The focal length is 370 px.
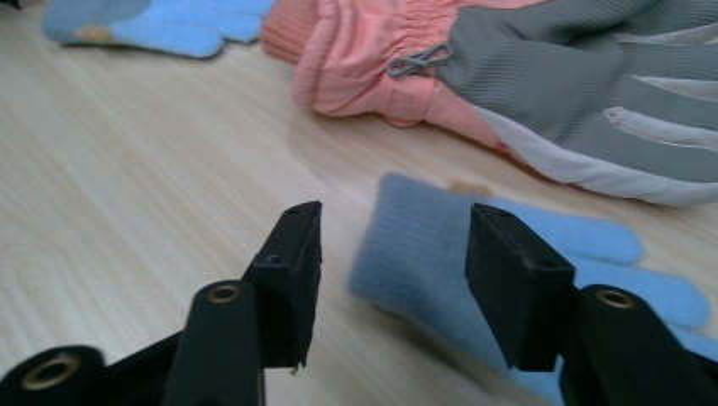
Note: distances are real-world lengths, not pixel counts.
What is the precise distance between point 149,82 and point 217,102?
0.05 meters

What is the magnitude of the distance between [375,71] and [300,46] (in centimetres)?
3.4

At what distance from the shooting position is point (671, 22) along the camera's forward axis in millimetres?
175

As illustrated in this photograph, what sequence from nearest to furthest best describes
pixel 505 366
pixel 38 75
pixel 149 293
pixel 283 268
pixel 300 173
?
pixel 283 268, pixel 505 366, pixel 149 293, pixel 300 173, pixel 38 75

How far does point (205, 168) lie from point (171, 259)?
4.7 centimetres

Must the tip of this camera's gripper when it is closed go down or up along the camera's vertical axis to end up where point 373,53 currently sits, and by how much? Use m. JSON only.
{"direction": "up", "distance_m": 0.068}

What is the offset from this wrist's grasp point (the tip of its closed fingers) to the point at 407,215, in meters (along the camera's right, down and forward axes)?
(0.012, -0.001, 0.043)

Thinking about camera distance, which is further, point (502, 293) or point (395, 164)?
point (395, 164)

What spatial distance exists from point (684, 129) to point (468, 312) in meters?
0.12

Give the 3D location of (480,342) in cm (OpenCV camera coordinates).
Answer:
(4.3, 5.0, 13.1)

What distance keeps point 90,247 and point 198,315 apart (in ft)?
0.44

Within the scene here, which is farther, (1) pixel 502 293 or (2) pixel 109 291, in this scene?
(2) pixel 109 291

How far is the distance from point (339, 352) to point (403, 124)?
10.8 centimetres

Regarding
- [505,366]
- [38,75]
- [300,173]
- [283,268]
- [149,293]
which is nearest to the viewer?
[283,268]

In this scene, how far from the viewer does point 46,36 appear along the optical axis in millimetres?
217

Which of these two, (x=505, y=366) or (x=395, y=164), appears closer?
(x=505, y=366)

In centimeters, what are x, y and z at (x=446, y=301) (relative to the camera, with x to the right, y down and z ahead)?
(3.2, 3.7, 13.6)

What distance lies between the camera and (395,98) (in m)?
0.16

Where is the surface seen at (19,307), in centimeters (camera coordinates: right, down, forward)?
(-13.6, 4.2, 14.7)

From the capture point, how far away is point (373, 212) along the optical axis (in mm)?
163

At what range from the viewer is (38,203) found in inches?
6.72

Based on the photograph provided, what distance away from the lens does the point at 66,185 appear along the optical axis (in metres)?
0.17

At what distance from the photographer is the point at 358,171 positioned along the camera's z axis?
17.4 centimetres

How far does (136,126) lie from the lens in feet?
0.63

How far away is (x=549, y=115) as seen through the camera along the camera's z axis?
0.493ft

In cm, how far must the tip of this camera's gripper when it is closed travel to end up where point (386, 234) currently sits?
4.1

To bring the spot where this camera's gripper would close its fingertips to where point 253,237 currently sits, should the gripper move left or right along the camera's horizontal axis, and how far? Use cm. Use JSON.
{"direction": "left", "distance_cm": 5.4}
